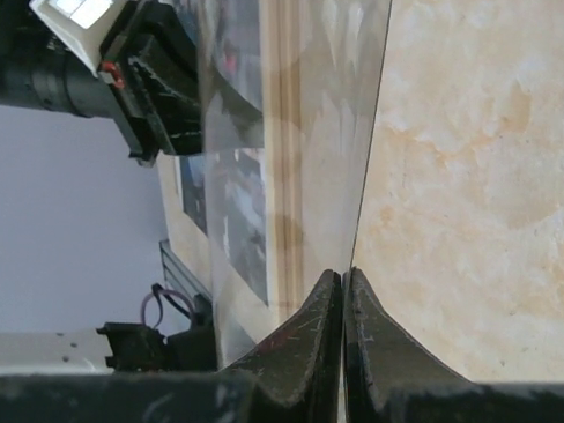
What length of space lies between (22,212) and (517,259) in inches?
30.66

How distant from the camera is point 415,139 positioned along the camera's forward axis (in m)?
0.26

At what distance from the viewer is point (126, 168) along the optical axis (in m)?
0.86

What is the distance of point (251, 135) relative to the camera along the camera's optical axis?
384mm

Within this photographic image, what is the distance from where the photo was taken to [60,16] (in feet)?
0.97

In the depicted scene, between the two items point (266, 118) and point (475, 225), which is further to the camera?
point (266, 118)

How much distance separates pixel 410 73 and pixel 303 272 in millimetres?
209

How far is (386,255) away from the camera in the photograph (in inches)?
11.76

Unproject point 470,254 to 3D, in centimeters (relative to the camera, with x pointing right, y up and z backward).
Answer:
(9.2, -2.1, -23.3)

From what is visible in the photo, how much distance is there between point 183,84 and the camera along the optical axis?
351 mm

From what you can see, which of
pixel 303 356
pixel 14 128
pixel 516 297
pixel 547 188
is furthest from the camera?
pixel 14 128

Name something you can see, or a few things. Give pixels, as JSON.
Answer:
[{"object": "clear pane", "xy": [329, 79]}]

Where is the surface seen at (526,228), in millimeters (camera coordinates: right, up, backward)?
(104, -7, -200)

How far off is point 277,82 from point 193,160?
0.28 metres

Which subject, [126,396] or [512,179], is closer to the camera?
[126,396]

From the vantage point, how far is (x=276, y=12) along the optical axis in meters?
0.34

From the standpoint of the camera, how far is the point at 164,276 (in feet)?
3.08

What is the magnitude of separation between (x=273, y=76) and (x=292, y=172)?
0.236ft
